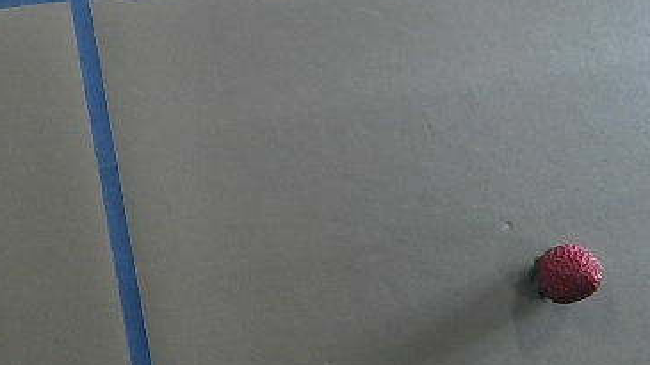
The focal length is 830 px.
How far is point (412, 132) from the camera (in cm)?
44.5
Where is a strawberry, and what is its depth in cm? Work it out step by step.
Location: (568, 273)
Opposite edges: (537, 287), (597, 260)
Size in pixels = √((597 − 537)² + (287 − 260)²) = 66 px
Real size ≈ 3.2 cm
Distance from the camera = focal length × real size ÷ size in pixels = 830 × 3.2 ÷ 66 = 40.2 cm
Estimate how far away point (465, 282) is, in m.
0.44
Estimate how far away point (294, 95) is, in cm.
43.8
